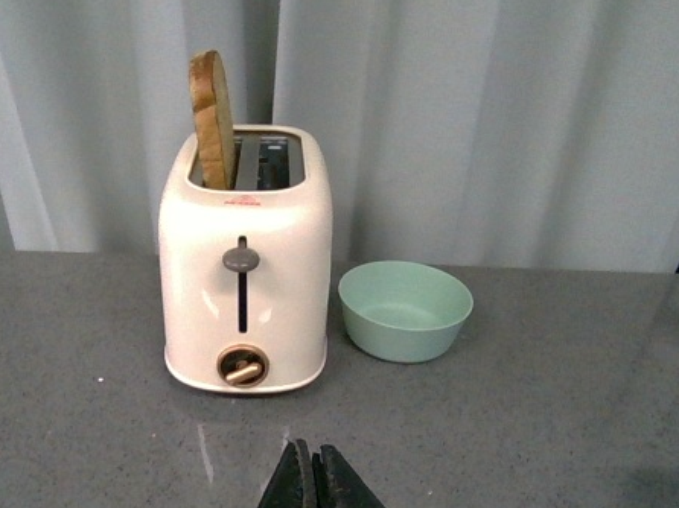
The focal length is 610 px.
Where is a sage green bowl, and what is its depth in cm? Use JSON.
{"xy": [404, 311], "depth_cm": 60.5}
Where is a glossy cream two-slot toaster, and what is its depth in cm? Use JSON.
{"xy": [245, 268], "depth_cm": 39.2}
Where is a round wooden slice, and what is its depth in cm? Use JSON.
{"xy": [210, 120], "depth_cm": 44.8}
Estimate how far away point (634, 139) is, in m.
0.608
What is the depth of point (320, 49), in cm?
57.1
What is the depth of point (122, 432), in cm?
46.5
